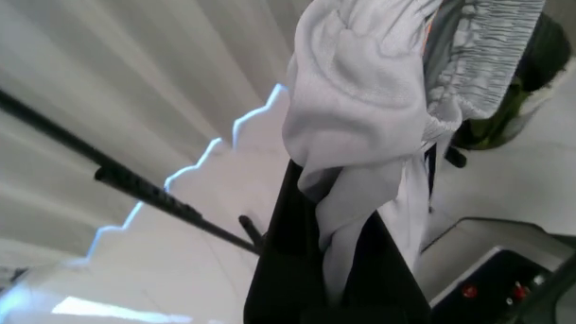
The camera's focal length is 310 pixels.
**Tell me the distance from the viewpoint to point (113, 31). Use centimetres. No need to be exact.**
Approximately 90 centimetres.

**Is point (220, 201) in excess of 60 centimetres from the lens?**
yes

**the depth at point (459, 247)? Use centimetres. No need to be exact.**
72 centimetres from the camera.

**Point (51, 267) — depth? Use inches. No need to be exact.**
55 inches, roughly.

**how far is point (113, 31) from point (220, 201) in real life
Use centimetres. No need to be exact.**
About 71 centimetres, straight-line.

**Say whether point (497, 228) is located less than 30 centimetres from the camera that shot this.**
no

